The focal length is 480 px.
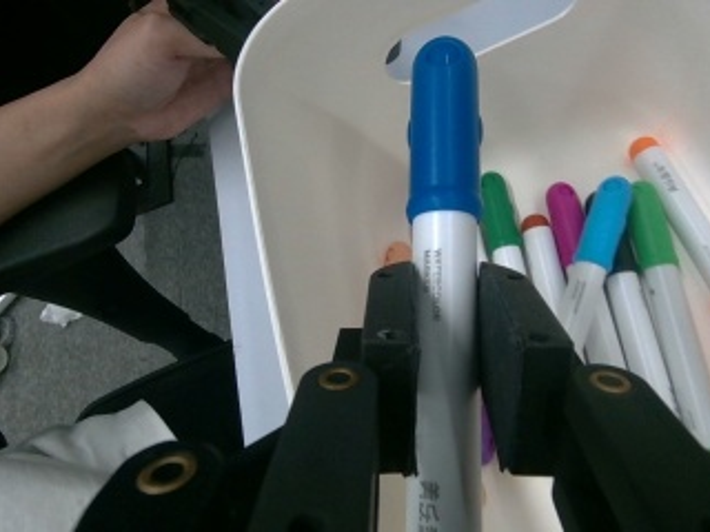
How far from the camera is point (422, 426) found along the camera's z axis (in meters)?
0.090

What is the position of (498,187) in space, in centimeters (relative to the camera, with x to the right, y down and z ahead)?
(7.5, -4.1, 24.6)

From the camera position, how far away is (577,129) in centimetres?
24.0

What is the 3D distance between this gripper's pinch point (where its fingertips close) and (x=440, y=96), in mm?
49

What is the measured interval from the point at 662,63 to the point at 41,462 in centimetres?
42.7

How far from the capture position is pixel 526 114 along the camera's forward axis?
0.763ft

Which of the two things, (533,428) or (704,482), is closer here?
(704,482)

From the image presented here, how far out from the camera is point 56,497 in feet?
1.029

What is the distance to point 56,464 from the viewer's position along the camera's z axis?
335 millimetres

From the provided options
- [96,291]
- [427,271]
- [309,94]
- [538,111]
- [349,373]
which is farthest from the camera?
[96,291]

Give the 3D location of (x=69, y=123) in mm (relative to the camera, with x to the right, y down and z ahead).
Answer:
(-168, -85, 300)

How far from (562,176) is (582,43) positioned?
68mm

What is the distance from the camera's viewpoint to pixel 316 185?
0.601ft

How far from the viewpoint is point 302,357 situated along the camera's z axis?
0.124m

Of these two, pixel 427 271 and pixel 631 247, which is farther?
pixel 631 247

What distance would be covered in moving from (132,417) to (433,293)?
38.5cm

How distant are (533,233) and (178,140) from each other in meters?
1.302

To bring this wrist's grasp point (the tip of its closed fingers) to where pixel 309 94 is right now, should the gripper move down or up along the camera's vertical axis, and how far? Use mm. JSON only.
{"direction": "up", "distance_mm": 74}

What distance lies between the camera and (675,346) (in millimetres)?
194

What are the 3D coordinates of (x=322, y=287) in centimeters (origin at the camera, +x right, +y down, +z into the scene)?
(-1.0, 0.7, 15.4)

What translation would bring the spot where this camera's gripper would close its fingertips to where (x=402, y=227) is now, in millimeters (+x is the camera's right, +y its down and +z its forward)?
(7, -29, 146)

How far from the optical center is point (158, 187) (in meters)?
1.307

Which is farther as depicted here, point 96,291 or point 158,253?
point 158,253

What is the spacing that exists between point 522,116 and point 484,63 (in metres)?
0.045

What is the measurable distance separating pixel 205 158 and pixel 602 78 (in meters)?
1.218

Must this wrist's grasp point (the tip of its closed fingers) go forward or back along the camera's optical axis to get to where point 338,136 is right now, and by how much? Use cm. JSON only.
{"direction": "forward", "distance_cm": 9.6}

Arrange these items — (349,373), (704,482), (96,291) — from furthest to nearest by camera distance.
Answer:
1. (96,291)
2. (349,373)
3. (704,482)
